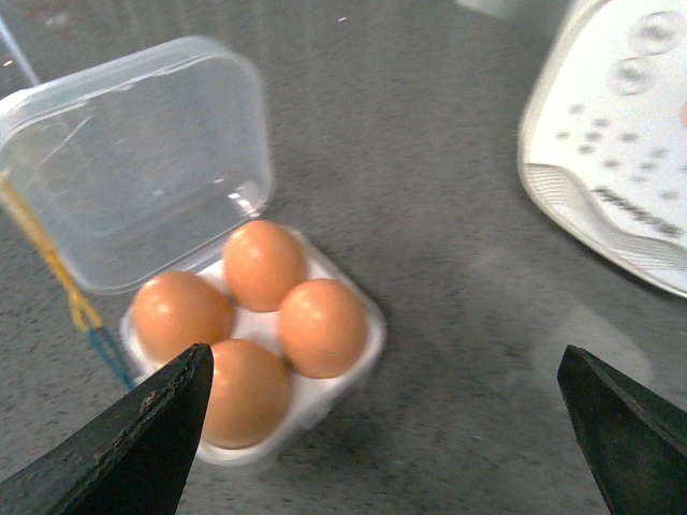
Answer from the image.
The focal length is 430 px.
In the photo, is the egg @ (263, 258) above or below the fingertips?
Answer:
Above
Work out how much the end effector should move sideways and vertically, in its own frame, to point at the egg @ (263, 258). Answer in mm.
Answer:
48 mm to the left; 32 mm down
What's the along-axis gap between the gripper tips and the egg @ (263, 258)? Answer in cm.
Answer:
Around 10.5 cm
